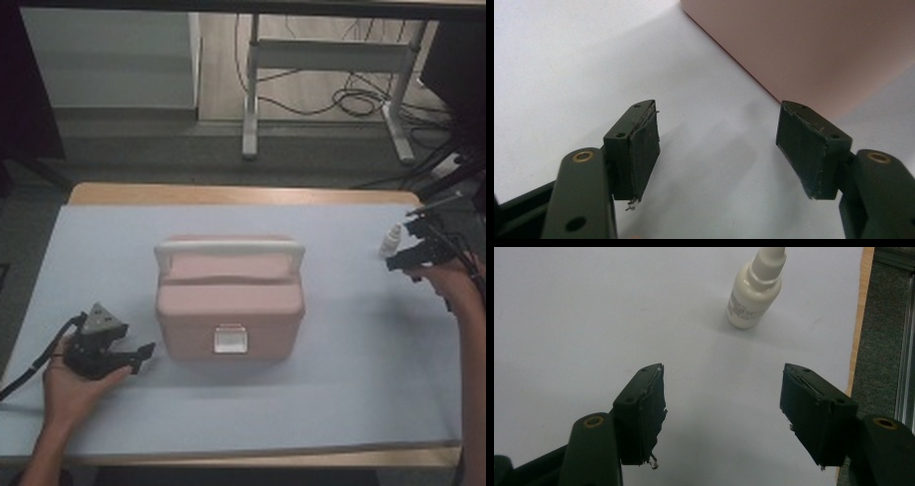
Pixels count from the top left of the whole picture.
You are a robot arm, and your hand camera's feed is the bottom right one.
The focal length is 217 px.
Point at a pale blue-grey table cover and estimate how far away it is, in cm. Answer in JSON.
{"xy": [593, 307], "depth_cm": 18.5}
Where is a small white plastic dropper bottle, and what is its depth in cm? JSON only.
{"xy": [754, 294], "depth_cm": 13.7}
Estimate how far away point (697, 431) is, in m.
0.169
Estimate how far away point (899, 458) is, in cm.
5.2
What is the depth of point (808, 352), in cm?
18.6
